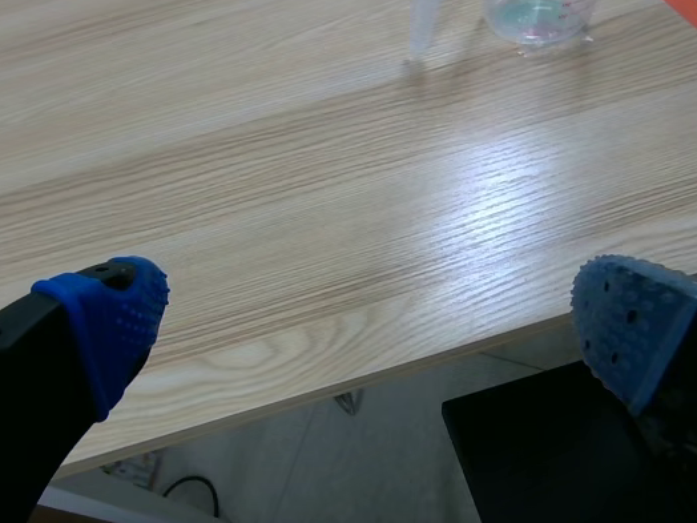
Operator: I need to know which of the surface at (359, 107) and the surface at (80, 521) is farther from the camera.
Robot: surface at (80, 521)
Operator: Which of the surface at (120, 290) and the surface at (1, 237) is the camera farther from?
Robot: surface at (1, 237)
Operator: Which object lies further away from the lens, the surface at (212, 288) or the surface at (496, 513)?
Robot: surface at (496, 513)
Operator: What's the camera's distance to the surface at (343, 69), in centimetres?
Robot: 37.5
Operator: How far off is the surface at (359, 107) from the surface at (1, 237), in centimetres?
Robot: 25.2
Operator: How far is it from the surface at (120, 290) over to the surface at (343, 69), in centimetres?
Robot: 31.8
